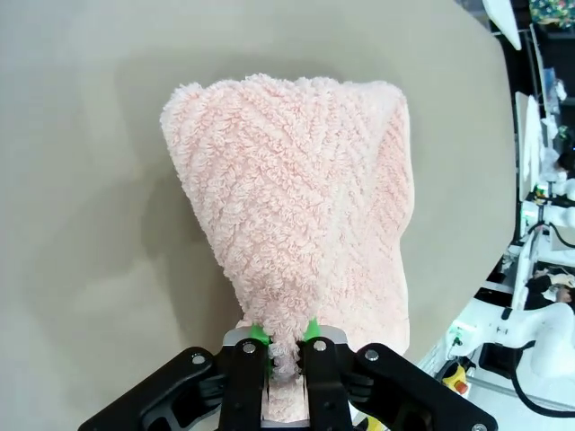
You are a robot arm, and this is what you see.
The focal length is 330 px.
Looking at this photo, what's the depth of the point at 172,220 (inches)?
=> 7.4 inches
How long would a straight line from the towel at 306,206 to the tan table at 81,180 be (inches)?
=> 4.8 inches
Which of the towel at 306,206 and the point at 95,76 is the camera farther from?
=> The point at 95,76
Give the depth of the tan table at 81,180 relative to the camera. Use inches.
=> 6.0 inches
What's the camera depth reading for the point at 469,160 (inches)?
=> 19.7 inches
